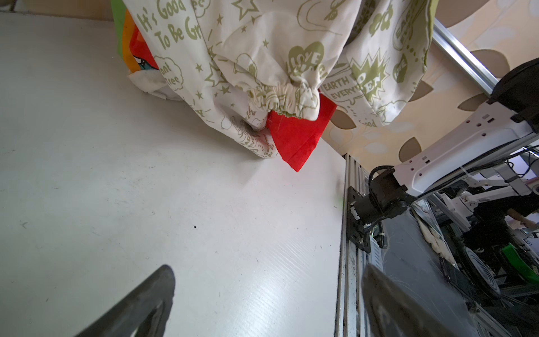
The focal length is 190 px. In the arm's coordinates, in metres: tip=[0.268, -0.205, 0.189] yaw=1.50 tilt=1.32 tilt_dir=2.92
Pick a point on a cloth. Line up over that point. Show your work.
Cloth: pixel (296, 135)
Spot straight below the gripper: (183, 332)
Offset right in the image: about 0.090 m
Offset up in the image: about 0.245 m
Image right, in the arm's axes = (cos(yaw), sin(yaw)) = (cos(1.50), sin(1.50)) = (0.071, 0.997)
Image up, in the arm's axes = (-sin(yaw), cos(yaw)) = (-0.997, 0.071)
Move = offset right * image right + offset up * image up = 0.090 * (0.071, 0.997) + 0.245 * (-0.997, 0.071) = (-0.238, 0.107) m
Target = tip + move = (0.268, -0.205) + (-0.238, 0.107) = (0.030, -0.098) m
Distance to move = sqrt((-0.238)^2 + 0.107^2) = 0.261 m
Lined up before the move (within 0.02 m)? 0.261 >= 0.02, so no
